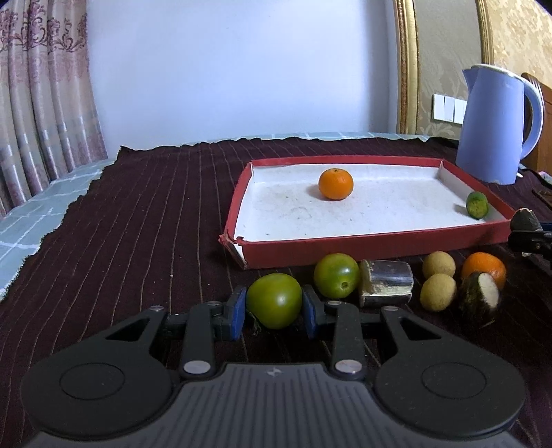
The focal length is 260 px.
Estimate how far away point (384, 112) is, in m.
0.803
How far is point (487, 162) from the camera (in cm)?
34.7
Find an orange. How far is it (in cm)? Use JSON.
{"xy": [335, 183], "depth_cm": 29.4}
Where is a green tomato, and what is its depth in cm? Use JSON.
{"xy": [274, 300], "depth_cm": 13.1}
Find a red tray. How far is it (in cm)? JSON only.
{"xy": [362, 243], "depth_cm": 19.1}
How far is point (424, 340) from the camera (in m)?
0.065
